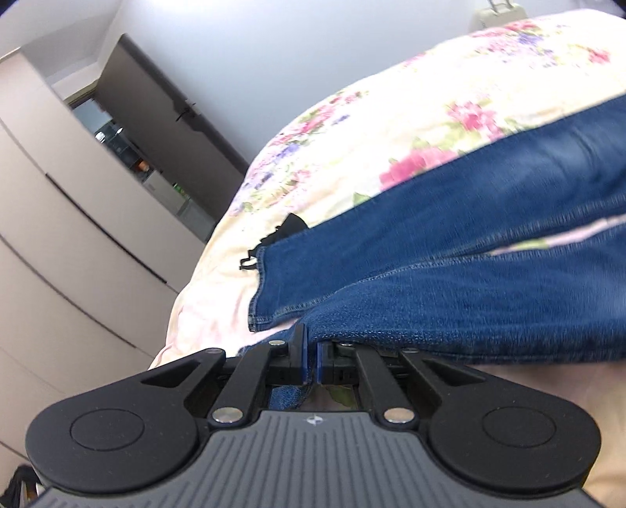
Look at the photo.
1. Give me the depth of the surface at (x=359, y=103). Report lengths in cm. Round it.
78
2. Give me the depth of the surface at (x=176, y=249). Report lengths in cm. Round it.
165
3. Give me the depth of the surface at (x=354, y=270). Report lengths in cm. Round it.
36
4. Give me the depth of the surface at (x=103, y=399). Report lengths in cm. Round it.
5
